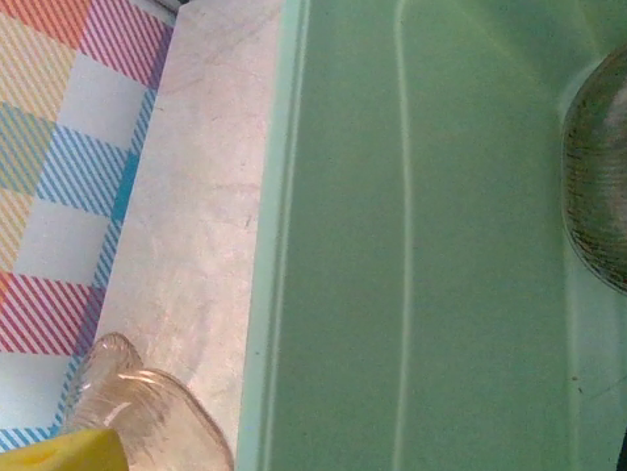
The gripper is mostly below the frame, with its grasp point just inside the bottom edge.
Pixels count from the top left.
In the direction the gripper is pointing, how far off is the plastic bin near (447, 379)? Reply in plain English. Roughly 7.5 centimetres ahead of the tips.
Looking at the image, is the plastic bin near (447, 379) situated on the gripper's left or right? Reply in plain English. Easy: right.
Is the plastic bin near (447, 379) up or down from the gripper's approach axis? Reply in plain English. Shift down.
